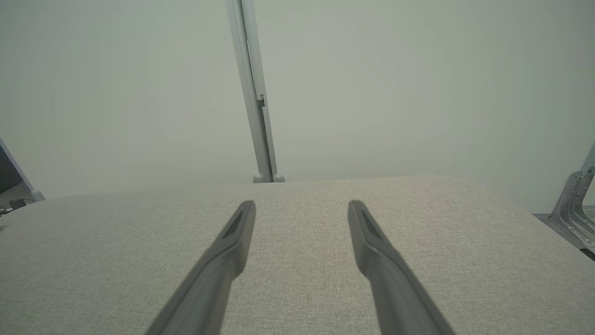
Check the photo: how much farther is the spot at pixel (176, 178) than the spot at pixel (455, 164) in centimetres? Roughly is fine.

13 cm

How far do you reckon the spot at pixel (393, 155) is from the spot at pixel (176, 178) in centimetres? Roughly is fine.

77 cm

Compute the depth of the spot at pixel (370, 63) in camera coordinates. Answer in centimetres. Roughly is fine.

62 cm

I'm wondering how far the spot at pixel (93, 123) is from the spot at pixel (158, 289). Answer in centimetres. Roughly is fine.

83 cm

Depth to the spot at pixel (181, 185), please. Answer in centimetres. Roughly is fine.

87 cm

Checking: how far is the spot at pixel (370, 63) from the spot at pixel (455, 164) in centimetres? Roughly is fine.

42 cm

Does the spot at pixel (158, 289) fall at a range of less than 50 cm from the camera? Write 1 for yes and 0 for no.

1

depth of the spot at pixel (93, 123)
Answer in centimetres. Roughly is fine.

77 cm

